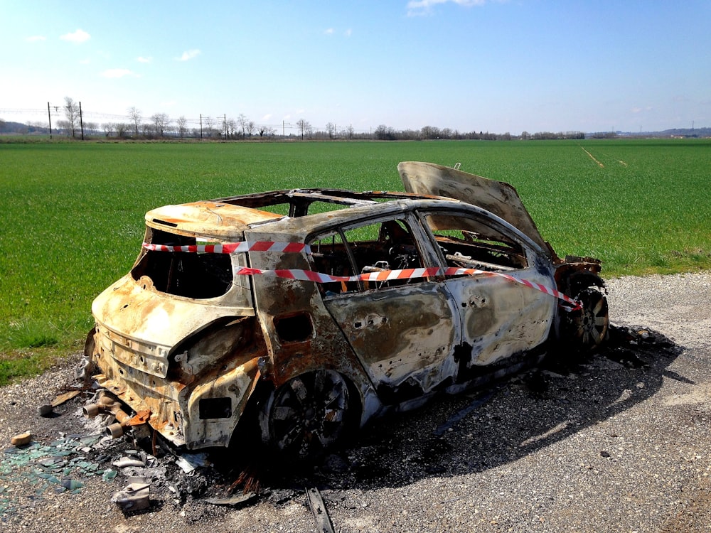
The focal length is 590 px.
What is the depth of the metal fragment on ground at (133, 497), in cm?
351.0
